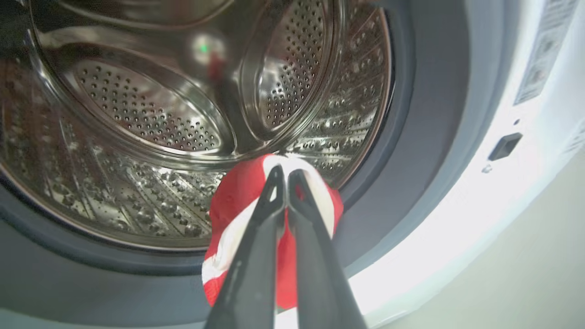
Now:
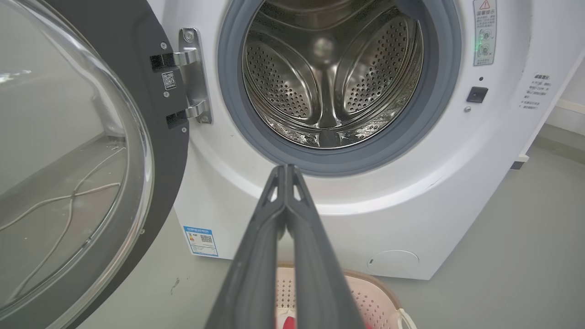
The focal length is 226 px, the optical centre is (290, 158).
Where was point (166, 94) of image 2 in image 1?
out of view
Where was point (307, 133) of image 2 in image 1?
[224, 170]
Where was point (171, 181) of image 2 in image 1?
out of view
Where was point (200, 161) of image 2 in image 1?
out of view
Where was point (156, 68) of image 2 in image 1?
out of view
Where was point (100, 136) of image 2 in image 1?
out of view
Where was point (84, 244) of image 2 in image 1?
out of view
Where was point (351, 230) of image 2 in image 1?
out of view
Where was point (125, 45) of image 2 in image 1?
out of view
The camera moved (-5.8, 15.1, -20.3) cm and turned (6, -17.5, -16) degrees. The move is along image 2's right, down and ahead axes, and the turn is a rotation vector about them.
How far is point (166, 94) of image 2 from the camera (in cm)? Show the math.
In image 1: out of view, so can't triangulate
Depth by eye ≈ 29.0 cm
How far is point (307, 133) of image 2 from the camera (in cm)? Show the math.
In image 1: (224, 170)
Lens distortion: small
Without the rotation = (224, 170) rotated by (-6, 17.5, 16) degrees = (290, 184)
Shift in y = 184 - 133 = 51 px
Pixels from centre = 184 - 158 = 26 px
Depth = (focal length · move down - pixels from centre · move ahead) / shift = (226 · 15.1 - 26 · (-20.3)) / 51 = (3412.6 - (-527.8)) / 51 = 3940.4 / 51 = 77.3 cm
